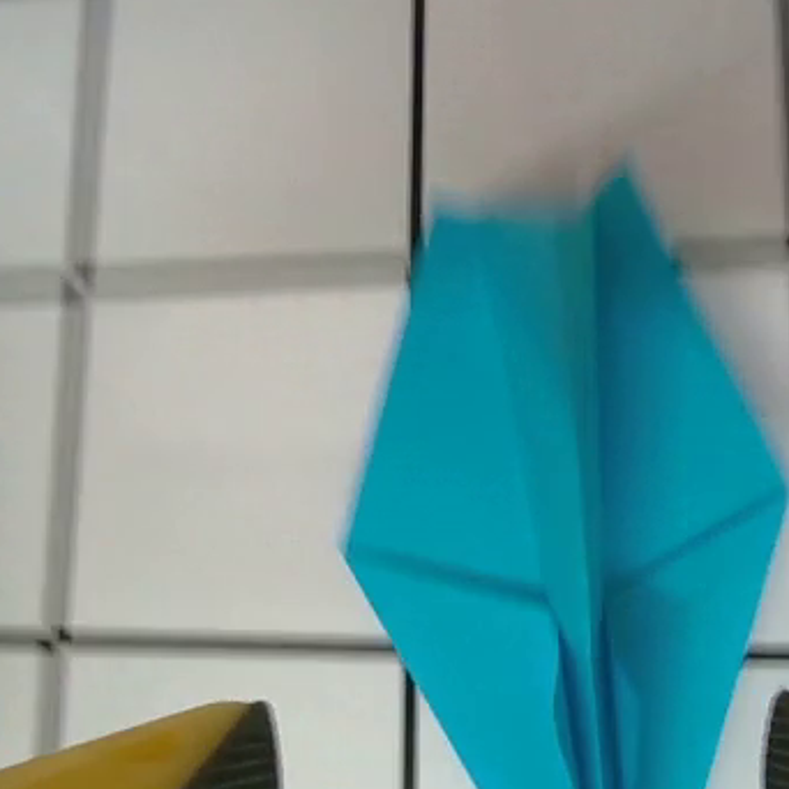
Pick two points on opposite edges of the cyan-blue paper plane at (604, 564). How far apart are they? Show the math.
Actual span ≈ 10.2 cm
Edge pixels: (359, 500), (758, 605)
Span in pixels = sqrt((758 - 359)^2 + (605 - 500)^2) = 413 px
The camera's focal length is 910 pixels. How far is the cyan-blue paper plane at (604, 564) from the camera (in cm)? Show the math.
Distance = focal length * actual span / span in pixels = 910 * 10.2 / 413 = 22.5 cm
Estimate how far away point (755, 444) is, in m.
0.218
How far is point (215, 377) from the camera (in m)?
0.250
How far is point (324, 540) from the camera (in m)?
0.239
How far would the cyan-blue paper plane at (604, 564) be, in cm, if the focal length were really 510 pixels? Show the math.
Distance = focal length * actual span / span in pixels = 510 * 10.2 / 413 = 12.6 cm
